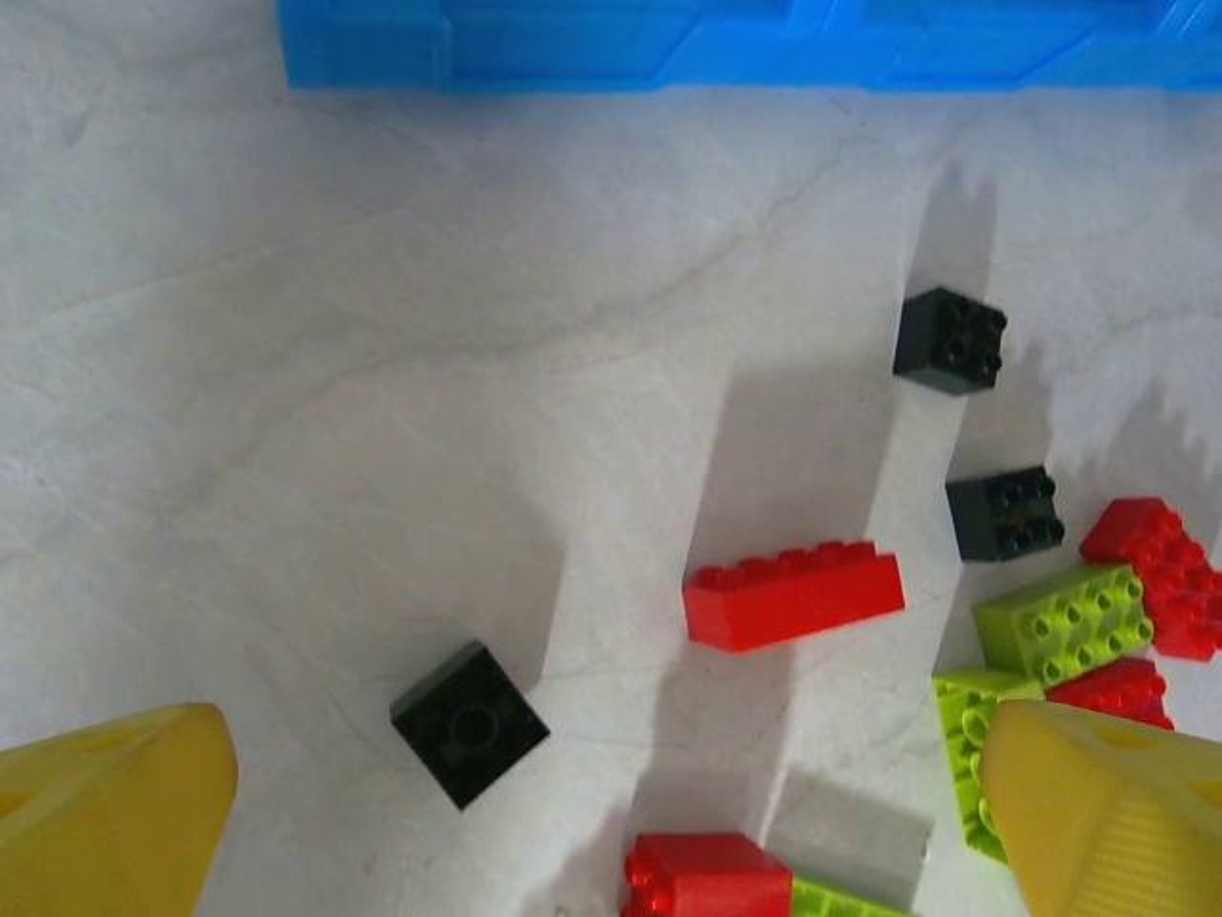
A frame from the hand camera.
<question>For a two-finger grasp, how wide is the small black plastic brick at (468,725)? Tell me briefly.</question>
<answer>3.1 cm wide.</answer>
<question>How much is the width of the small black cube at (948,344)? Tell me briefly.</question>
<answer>Probably around 3.7 cm.</answer>
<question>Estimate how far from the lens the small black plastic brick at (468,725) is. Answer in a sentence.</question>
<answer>The depth is 20.6 cm.</answer>
